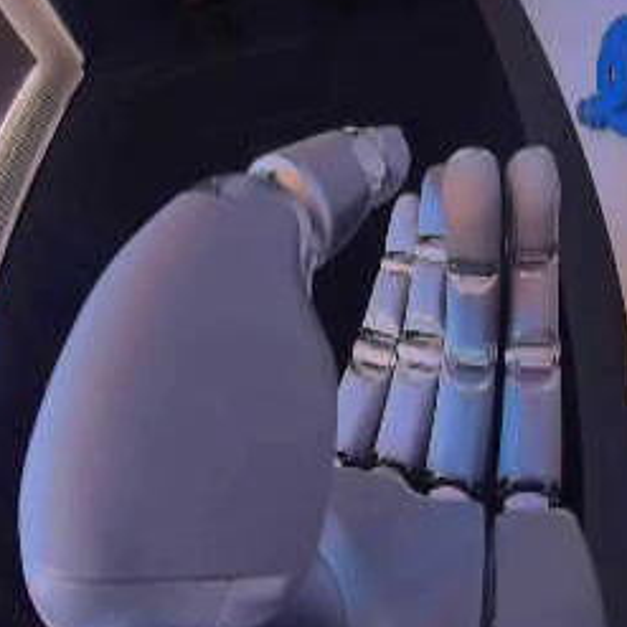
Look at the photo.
delta depth pixel [587, 371] vs pixel [607, 201], in millimeters? Approx. 63 millimeters.
From the camera's point of view, which is nearer: pixel [602, 402] or pixel [8, 199]? Pixel [602, 402].
Distance from camera: which is greater, pixel [29, 49] or pixel [554, 24]? Pixel [29, 49].
Depth of pixel [600, 153] from the viewer, in millimeters? Approx. 195 millimeters.
Could you work out the distance between pixel [607, 201] and pixel [554, 24], in millimeters? Approx. 142 millimeters.
